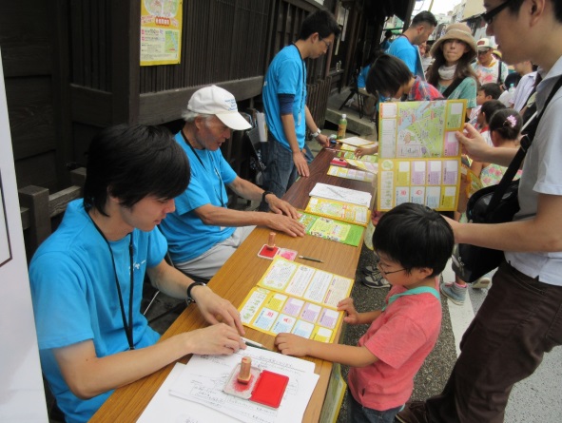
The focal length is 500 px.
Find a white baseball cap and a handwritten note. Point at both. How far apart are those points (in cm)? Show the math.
White baseball cap: at (218, 106), depth ≈ 188.2 cm
Handwritten note: at (341, 194), depth ≈ 232.7 cm
Offset in the image plane ≈ 60.3 cm
Depth offset = 232.7 - 188.2 = 44.5 cm
Straight-line distance = √(offset in the image plane² + depth offset²) = √(60.3² + 44.5²) = 74.9 cm
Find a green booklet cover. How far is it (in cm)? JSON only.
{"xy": [332, 229], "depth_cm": 197.5}
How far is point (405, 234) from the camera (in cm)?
137.9
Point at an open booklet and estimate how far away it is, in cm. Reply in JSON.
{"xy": [296, 301], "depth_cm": 151.8}
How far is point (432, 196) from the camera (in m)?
1.982
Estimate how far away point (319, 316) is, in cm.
147.6
